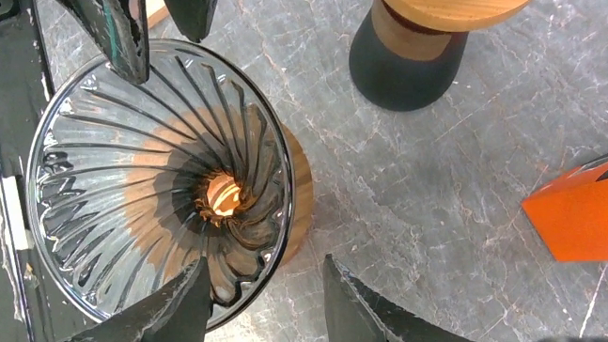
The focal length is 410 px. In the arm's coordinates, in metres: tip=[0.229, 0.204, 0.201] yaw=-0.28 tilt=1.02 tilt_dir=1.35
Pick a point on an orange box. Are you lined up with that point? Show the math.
Orange box: pixel (597, 212)
Where the gripper would land, going straight down: (288, 270)
Gap right in the picture ≈ 0.192 m
Gap up in the picture ≈ 0.034 m
Picture right, in the arm's axes = (cos(yaw), sin(yaw)) = (cos(-0.28), sin(-0.28)) = (0.961, -0.276)
Picture up, in the arm's axes = (-sin(yaw), cos(yaw)) = (0.276, 0.961)
Move = gap right · picture right + gap up · picture up = 0.192 · (0.961, -0.276) + 0.034 · (0.276, 0.961) = (0.194, -0.020) m
Target = tip + move = (0.229, 0.204) + (0.194, -0.020) = (0.423, 0.184) m
Length of the move = √(0.194² + (-0.020)²) = 0.195 m
Lined up (within 0.02 m)? 0.195 ≥ 0.02, so no
